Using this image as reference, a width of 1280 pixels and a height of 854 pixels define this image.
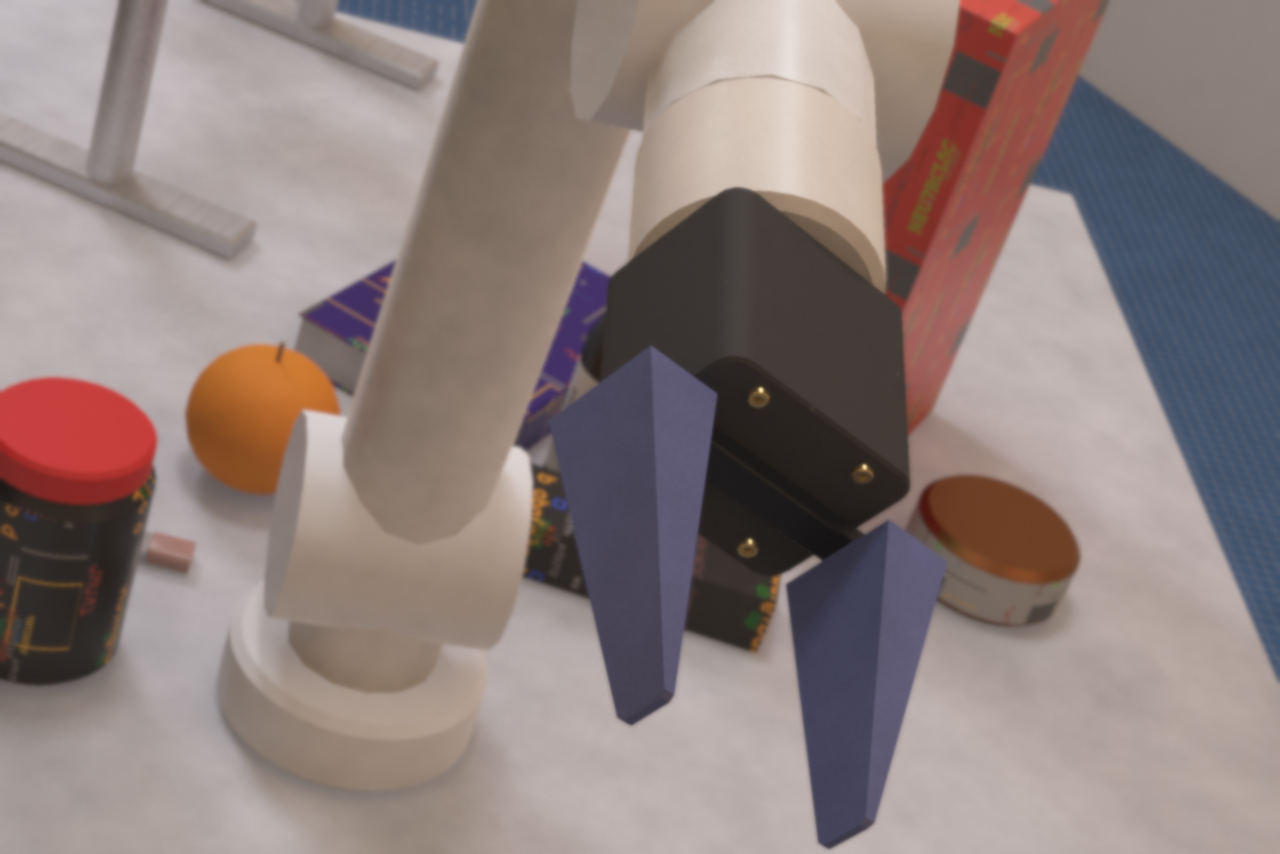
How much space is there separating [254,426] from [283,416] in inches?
0.52

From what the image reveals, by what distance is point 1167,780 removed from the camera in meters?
1.12

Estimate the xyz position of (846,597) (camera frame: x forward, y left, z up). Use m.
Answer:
(0.551, -0.047, -0.039)

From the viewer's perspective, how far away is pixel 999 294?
1.48m

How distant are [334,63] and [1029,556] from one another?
21.97 inches

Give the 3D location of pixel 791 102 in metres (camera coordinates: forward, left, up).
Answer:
(0.601, -0.038, 0.081)

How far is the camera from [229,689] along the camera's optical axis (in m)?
0.95

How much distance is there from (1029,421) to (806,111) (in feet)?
2.57

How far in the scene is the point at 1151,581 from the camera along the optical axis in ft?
4.12

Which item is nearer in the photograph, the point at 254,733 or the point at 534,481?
the point at 254,733

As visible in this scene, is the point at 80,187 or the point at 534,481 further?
the point at 80,187

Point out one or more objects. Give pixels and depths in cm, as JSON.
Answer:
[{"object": "jar", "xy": [69, 524], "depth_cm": 89.8}, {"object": "can", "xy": [996, 549], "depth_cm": 117.0}]

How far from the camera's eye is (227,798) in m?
0.93

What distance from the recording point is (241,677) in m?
0.94

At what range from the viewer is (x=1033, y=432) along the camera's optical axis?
1.35m

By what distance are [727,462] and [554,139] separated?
265 mm

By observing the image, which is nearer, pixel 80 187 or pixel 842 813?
pixel 842 813

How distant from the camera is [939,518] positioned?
46.37 inches
